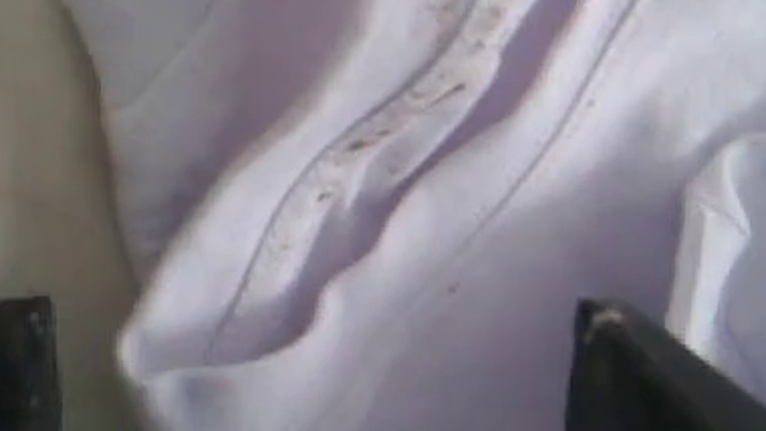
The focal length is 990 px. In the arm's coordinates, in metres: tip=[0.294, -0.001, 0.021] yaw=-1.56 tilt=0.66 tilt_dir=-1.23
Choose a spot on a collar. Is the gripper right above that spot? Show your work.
Collar: at (275, 214)
Going straight down, the gripper lands at: (231, 318)
Gap right in the image ≈ 0.006 m
Gap up in the image ≈ 0.015 m
Image right, in the arm's axes = (cos(yaw), sin(yaw)) = (cos(-1.56), sin(-1.56)) = (0.011, -1.000)
Image up, in the arm's axes = (-sin(yaw), cos(yaw)) = (1.000, 0.011)
Move = gap right * image right + gap up * image up = 0.006 * (0.011, -1.000) + 0.015 * (1.000, 0.011) = (0.015, -0.006) m
Target = tip + move = (0.294, -0.001) + (0.015, -0.006) = (0.309, -0.007) m
Distance to move = sqrt(0.015^2 + (-0.006)^2) = 0.016 m
Lined up (within 0.02 m)? 0.016 < 0.02, so yes
